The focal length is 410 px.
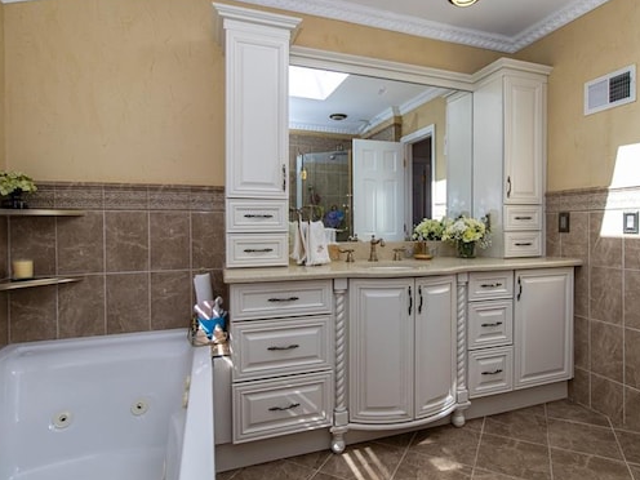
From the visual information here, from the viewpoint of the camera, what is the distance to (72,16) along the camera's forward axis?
2.24 m

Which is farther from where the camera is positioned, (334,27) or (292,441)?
(334,27)

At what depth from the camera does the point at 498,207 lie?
2699 millimetres

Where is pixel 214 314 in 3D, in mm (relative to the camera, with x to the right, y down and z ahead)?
(-545, 389, 2189)

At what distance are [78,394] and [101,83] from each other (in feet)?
5.19

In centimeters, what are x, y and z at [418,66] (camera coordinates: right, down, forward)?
(68, -118, 277)

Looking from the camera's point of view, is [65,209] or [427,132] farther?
[427,132]

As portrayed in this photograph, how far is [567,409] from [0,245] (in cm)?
323

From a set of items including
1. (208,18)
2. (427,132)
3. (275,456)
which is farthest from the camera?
(427,132)

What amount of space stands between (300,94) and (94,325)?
1763 mm

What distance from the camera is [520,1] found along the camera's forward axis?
2.51m

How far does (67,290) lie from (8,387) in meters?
0.50

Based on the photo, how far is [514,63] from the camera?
2.61 metres

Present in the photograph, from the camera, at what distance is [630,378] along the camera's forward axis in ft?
7.09

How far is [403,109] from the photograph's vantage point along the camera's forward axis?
111 inches

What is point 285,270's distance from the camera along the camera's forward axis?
7.02 feet

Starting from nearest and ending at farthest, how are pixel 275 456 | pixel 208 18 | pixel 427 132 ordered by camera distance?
pixel 275 456
pixel 208 18
pixel 427 132

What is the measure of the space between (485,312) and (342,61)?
5.81ft

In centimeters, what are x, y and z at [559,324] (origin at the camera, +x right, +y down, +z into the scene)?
(150, 53, 246)

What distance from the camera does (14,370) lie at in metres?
1.97

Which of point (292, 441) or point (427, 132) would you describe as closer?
point (292, 441)

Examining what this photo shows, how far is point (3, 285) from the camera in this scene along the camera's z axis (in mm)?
1921

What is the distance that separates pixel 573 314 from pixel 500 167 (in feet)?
3.47
